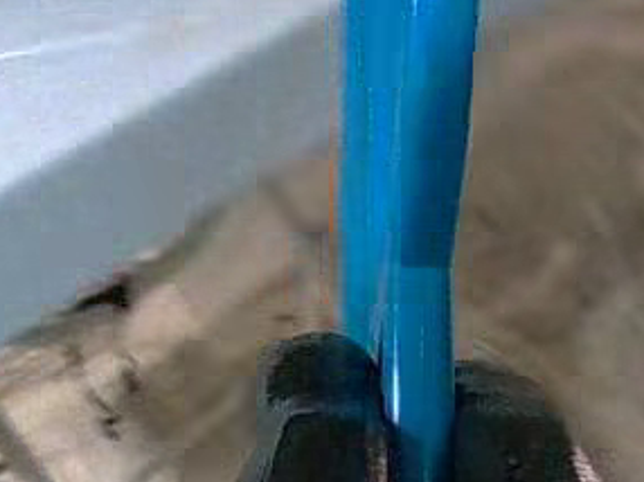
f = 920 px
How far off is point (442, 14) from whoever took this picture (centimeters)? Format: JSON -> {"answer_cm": 7.0}
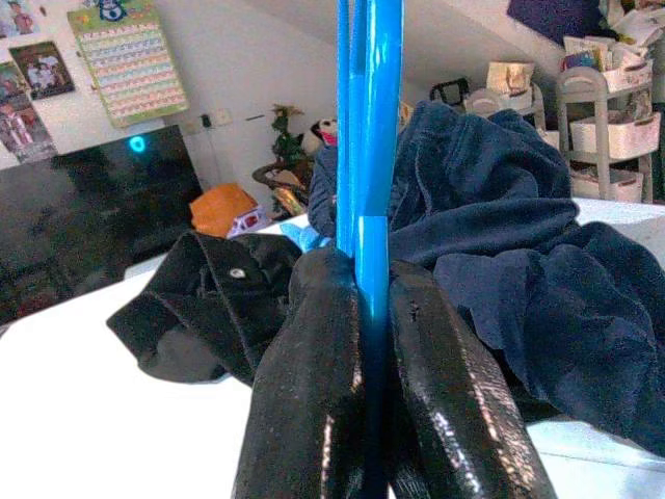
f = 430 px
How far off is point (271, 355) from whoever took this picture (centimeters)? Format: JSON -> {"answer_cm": 6.7}
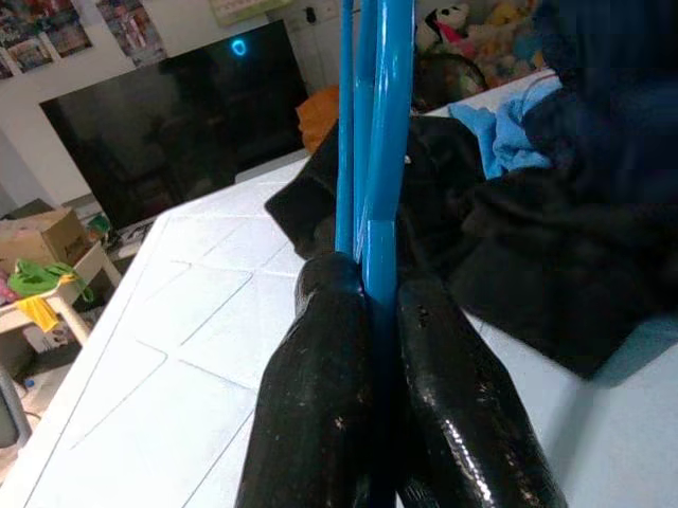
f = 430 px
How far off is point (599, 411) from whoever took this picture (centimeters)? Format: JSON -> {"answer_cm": 17.6}
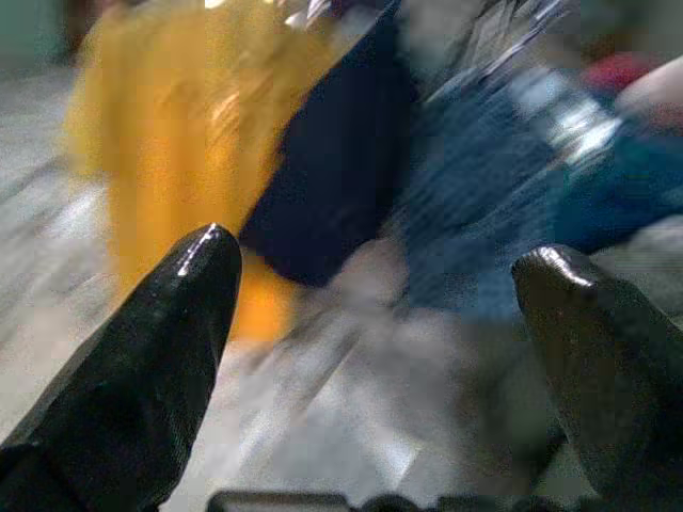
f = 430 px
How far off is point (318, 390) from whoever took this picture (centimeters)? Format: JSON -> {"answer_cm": 102.1}
